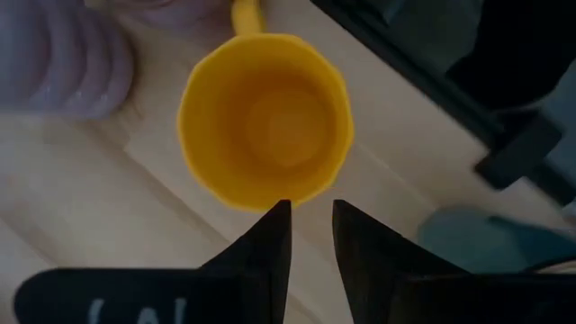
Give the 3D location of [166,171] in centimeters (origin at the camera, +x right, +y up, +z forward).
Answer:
(-11.0, -0.6, 25.8)

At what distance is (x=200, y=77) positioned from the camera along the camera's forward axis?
0.484 ft

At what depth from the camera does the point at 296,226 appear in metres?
0.250

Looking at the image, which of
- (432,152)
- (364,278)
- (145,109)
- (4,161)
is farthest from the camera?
(4,161)

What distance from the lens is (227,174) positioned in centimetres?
17.6

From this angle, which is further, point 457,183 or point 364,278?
point 457,183

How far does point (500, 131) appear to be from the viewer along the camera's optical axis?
21.9 cm

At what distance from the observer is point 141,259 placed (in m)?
0.271

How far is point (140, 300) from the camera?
0.113 ft

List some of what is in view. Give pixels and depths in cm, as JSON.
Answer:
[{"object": "orange mug", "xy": [265, 121], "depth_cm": 23.4}]

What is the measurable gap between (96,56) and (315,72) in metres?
0.152

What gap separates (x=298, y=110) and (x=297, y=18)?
7.3 cm

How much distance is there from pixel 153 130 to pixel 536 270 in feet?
1.082

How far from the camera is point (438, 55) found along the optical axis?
0.718 feet

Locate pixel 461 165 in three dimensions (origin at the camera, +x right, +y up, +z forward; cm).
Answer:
(13.5, 0.0, 22.8)

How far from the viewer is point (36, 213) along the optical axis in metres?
0.280

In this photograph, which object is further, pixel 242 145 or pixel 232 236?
pixel 232 236

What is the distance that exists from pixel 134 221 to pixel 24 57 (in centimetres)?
15.7
